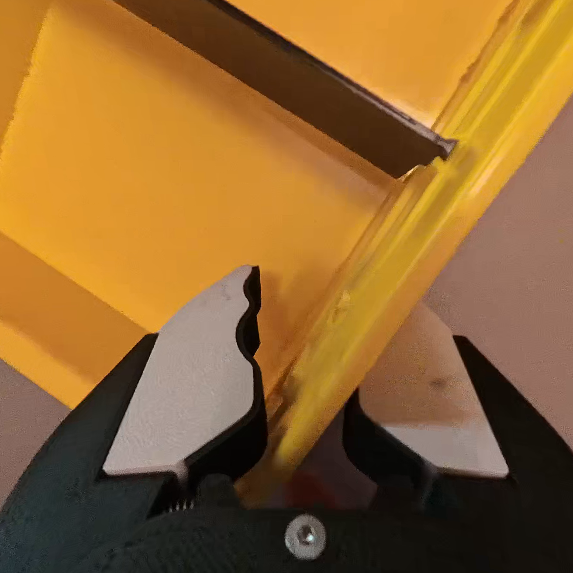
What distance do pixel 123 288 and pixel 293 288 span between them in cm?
9.3

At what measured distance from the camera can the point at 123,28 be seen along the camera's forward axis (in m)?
0.167

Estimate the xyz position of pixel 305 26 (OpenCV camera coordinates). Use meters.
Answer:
(0.009, -0.107, 0.147)

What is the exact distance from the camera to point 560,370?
14.8 cm

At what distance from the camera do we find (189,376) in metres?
0.082

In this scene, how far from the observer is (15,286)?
178mm

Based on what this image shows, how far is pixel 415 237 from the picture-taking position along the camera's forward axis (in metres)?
0.073

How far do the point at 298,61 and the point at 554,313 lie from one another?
143 mm

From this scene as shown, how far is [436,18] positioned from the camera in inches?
5.27

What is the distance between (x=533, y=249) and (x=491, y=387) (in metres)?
0.098

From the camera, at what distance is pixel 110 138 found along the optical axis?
0.586ft

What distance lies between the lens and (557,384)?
0.149 metres

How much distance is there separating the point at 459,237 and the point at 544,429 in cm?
4.1

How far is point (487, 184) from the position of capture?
0.065 meters

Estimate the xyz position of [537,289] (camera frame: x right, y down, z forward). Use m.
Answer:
(0.109, 0.001, 0.145)

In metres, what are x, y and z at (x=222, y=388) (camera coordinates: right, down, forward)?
(-0.014, 0.023, 0.078)

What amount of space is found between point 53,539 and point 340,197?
5.49 inches
